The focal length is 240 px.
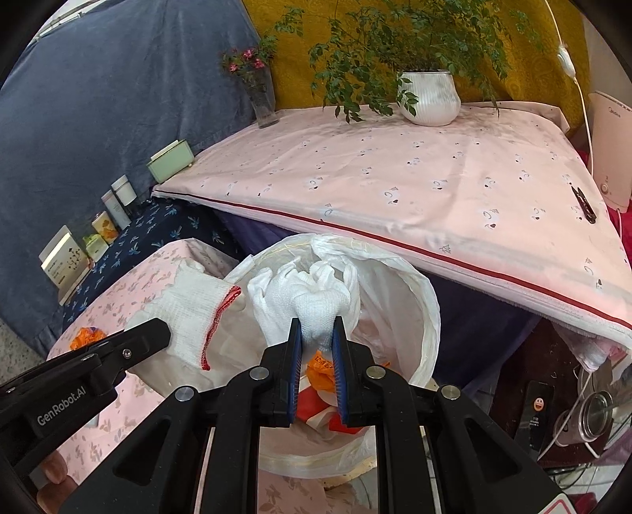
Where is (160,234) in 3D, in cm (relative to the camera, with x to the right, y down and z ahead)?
(-53.5, -10.8, 70.4)

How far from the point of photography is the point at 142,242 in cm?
65.3

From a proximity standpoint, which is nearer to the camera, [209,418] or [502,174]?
[209,418]

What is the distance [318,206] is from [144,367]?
0.263 metres

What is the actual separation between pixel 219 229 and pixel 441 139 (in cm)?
79.4

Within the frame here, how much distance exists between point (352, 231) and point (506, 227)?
0.178 metres

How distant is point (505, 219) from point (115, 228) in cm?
125.4

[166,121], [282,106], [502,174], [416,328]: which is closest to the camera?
[416,328]

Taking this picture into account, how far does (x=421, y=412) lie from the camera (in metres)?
0.063

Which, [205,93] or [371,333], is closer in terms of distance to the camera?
[371,333]

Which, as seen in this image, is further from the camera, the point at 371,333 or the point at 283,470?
the point at 371,333

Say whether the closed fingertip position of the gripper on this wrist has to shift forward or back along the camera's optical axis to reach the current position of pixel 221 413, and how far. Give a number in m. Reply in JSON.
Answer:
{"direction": "back", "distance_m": 0.072}

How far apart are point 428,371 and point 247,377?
0.134 metres

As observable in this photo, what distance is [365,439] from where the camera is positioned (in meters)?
0.131

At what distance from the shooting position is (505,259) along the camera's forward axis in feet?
0.581

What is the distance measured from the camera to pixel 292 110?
3.371ft

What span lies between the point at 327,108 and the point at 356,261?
0.912 metres

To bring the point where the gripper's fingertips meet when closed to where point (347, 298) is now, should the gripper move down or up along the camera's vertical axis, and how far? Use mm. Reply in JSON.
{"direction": "up", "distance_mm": 19}

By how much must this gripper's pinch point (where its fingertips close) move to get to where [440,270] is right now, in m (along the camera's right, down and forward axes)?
(0.119, -0.032, 0.090)

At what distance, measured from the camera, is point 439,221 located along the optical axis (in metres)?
0.232

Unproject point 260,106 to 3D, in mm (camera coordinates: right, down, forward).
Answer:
(-258, -715, 907)

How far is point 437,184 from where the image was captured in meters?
0.284

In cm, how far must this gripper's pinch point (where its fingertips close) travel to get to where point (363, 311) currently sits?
20.9

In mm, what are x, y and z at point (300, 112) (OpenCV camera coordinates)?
(-82, -713, 981)

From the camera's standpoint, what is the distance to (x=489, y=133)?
1.256 feet

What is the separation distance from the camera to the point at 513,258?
17.3 centimetres

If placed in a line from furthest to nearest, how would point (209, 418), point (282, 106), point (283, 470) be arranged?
point (282, 106), point (283, 470), point (209, 418)
